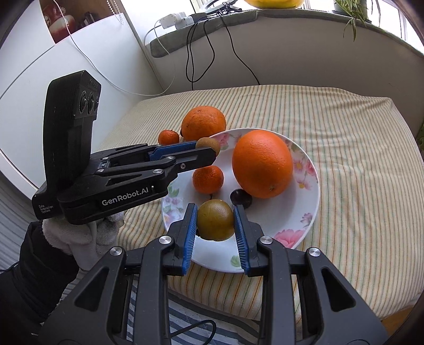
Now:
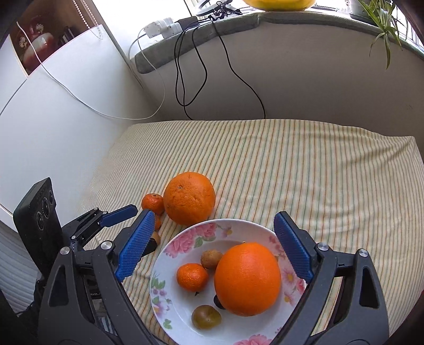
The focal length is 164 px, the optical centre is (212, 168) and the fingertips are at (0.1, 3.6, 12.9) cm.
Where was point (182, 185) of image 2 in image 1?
[200, 110]
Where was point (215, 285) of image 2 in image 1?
[232, 164]
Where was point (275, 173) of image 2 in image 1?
[273, 113]
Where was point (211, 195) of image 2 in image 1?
[223, 119]
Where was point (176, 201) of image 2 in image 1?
[195, 118]
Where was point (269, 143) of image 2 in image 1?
[266, 97]
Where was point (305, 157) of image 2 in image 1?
[295, 104]
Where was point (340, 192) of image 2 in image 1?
[327, 124]
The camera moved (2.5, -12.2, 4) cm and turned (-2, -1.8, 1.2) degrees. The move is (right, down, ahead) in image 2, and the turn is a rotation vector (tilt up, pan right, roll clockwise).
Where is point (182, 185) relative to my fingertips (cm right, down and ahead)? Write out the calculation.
Same point in image 1: (200, 110)
Lens distortion: small
Without the rotation = (200, 110) rotated by (2, 1.8, -1.2) degrees = (204, 104)
Shift in y = 104 - 185 = -81 px
Pixels from centre = 104 - 168 = -64 px
Depth = (focal length · move down - pixels from centre · move ahead) / shift = (164 · (-12.2) - (-64) · 4) / (-81) = (-2000.8 - (-256)) / (-81) = -1744.8 / (-81) = 21.5 cm
Right of the camera ≈ -4.1 cm
Down from the camera ≈ 2.3 cm
From the fingertips = (right, down, depth) - fingertips = (-4.1, 2.3, 21.5) - (0.1, 3.6, 12.9) = (-4.2, -1.3, 8.6) cm
Would closing now pinch that exact spot? no
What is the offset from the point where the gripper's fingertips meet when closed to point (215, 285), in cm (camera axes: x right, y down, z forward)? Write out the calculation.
Same point in image 1: (232, 164)
Lens distortion: too large to triangulate
Depth by eye ≈ 12.4 cm
Right of the camera ≈ 0.3 cm
Down from the camera ≈ 10.9 cm
From the fingertips = (right, down, depth) - fingertips = (0.3, 10.9, 12.4) - (0.1, 3.6, 12.9) = (0.2, 7.3, -0.5) cm
Would closing now pinch that exact spot? no
